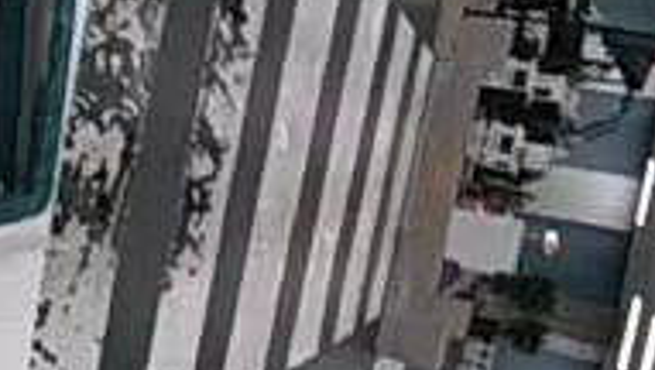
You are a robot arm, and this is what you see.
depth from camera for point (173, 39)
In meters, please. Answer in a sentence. In camera coordinates, point (173, 39) has a depth of 2.24 metres.
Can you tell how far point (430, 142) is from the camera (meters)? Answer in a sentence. The scene depth at point (430, 142) is 6.75 metres.
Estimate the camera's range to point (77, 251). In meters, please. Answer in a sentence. The scene depth at point (77, 251) is 1.95 metres.
